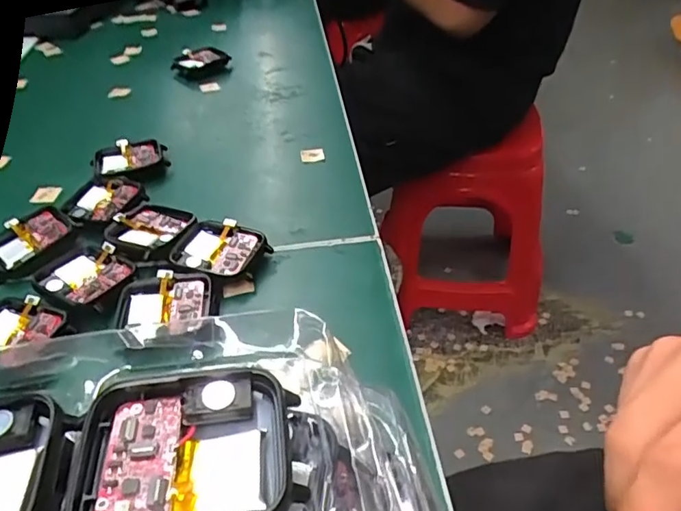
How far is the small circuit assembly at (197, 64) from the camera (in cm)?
46.2
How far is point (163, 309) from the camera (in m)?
0.242
